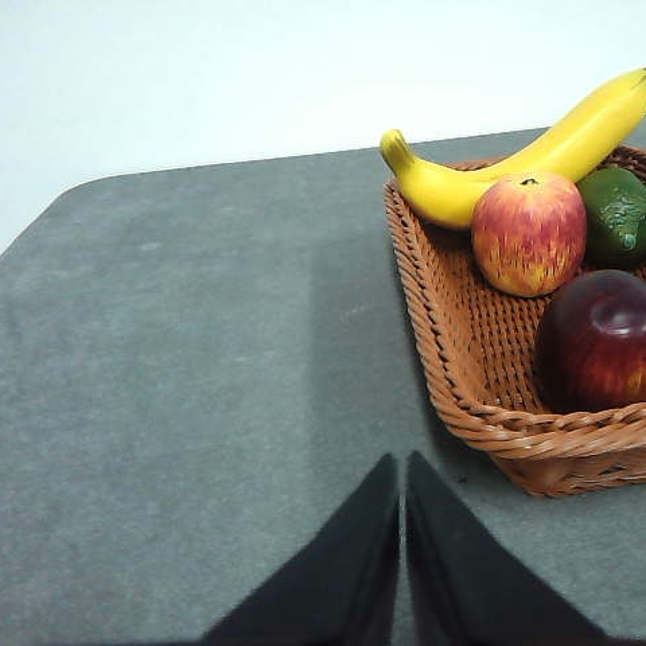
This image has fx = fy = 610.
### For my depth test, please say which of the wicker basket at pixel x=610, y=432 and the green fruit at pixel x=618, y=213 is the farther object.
The green fruit is the farther one.

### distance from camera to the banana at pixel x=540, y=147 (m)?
It's roughly 0.406 meters from the lens.

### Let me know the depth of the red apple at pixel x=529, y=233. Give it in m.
The red apple at pixel x=529, y=233 sits about 0.343 meters away.

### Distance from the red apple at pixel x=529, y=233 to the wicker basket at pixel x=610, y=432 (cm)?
The distance is about 16.2 centimeters.

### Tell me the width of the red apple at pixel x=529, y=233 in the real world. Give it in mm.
I'd say 66 millimeters.

